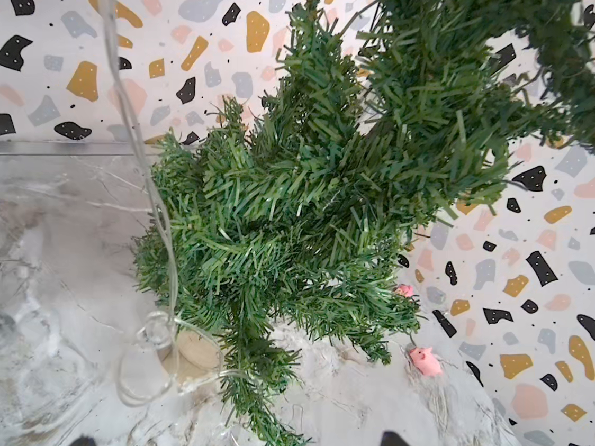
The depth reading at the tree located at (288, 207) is 22.4 centimetres.
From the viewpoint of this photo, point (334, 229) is 22.5 centimetres away.
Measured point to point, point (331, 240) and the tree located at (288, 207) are 3.5 centimetres apart.
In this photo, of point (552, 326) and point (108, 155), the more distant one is point (552, 326).
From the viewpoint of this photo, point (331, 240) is 23.4 centimetres away.
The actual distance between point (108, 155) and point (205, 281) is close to 37.0 centimetres.
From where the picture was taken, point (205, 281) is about 21.0 centimetres away.
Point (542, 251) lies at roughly 64.9 centimetres from the camera.
